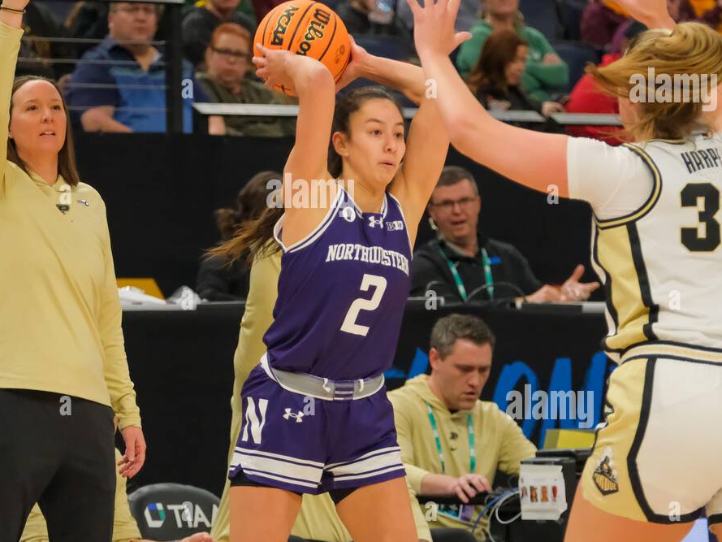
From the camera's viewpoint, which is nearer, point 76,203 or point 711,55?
point 711,55

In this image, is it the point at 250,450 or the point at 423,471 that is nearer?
the point at 250,450

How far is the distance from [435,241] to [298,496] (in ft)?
12.8

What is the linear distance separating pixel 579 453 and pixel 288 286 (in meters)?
2.53

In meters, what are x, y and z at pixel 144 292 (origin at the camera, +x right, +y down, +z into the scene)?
(-1.17, 0.11, 8.05)

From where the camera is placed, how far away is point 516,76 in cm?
935

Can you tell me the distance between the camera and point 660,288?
373cm

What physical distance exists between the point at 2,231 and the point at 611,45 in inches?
259

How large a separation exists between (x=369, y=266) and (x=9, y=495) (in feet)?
4.26

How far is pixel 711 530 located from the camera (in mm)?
3873

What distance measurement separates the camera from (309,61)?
4483 millimetres

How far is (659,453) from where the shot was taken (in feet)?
12.0

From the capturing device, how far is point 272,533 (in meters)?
4.29

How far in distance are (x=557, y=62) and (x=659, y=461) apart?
6.67 meters

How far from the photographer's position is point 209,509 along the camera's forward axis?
275 inches

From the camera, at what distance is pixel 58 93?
5.03 m

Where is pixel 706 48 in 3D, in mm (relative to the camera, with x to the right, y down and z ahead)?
(882, -568, 3833)

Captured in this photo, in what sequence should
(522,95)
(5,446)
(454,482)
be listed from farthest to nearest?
(522,95) > (454,482) > (5,446)

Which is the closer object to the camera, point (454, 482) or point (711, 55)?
point (711, 55)

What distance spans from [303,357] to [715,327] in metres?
1.23

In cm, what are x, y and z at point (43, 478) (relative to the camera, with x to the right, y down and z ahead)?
(-98, 64, 460)

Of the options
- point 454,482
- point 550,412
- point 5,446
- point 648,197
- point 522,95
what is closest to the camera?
point 648,197

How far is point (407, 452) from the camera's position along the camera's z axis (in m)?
7.04
